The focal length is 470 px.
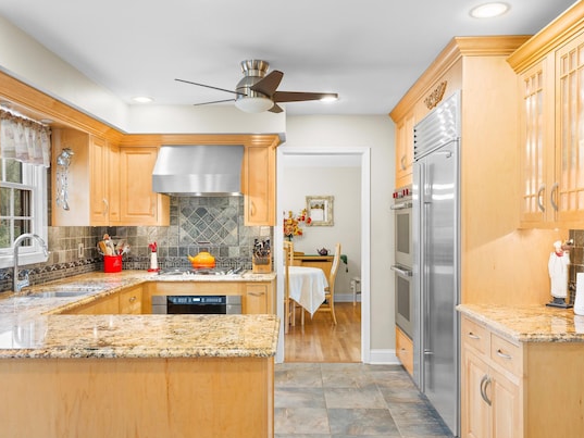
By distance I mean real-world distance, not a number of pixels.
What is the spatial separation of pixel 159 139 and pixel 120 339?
2877 millimetres

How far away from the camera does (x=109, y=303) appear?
129 inches

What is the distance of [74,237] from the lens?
4.08 meters

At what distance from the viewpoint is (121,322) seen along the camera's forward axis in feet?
6.78

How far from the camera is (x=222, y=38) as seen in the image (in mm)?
2716

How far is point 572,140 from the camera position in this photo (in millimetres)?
2205

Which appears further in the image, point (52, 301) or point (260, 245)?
point (260, 245)

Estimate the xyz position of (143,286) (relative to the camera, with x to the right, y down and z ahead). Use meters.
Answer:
(-1.27, 0.57, 3.99)

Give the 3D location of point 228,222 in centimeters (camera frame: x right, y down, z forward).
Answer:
(-63, 3, 467)

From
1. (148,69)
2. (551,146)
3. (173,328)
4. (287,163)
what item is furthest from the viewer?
(287,163)

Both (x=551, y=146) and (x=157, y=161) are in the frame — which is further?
(x=157, y=161)

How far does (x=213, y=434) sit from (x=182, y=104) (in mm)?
3161

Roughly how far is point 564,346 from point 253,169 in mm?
2981

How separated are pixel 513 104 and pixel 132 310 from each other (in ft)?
9.99

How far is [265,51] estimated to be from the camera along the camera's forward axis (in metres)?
2.92

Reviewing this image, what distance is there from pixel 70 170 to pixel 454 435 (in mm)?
3345

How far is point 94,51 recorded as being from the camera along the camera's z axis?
2.91 meters

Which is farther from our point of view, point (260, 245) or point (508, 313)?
point (260, 245)

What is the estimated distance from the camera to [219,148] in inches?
170

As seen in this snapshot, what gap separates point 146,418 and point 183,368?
22 cm

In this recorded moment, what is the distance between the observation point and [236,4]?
2.31 m

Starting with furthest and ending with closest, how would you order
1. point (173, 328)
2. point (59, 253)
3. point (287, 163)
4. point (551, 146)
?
point (287, 163), point (59, 253), point (551, 146), point (173, 328)

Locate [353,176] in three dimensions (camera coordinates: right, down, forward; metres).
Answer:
(1.08, -0.74, 8.26)
